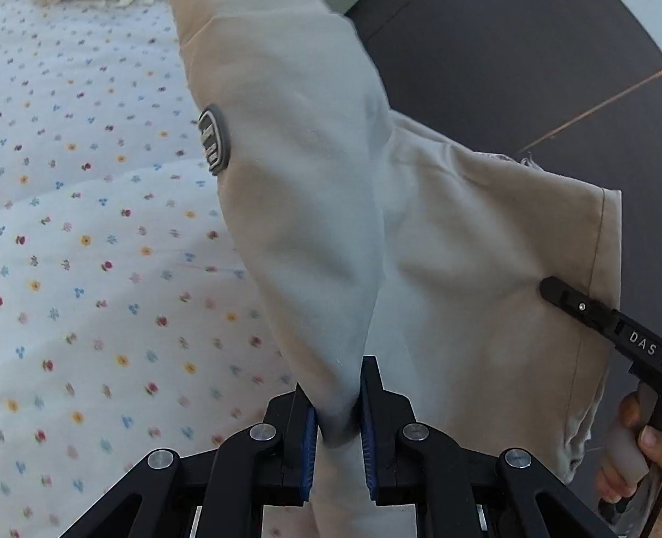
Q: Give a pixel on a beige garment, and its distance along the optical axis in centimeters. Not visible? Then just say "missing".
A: [311, 206], 10cm
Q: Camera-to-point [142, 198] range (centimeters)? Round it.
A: 22cm
